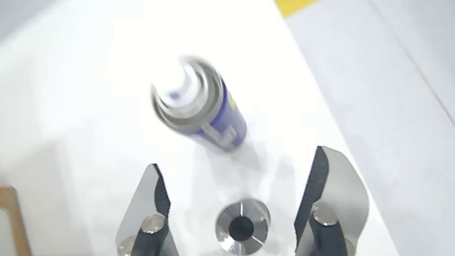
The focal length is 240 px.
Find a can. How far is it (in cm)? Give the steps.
Pixel: (206, 111)
Endpoints: (188, 135), (214, 68)
Apparent size = sqrt((214 - 188)**2 + (135 - 68)**2) = 72 px
True size ~ 4.3 cm
Distance from the camera = focal length * true size / apparent size = 240 * 4.3 / 72 = 14.3 cm
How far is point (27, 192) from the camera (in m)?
0.25
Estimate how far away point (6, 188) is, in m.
0.24
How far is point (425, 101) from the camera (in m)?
0.73
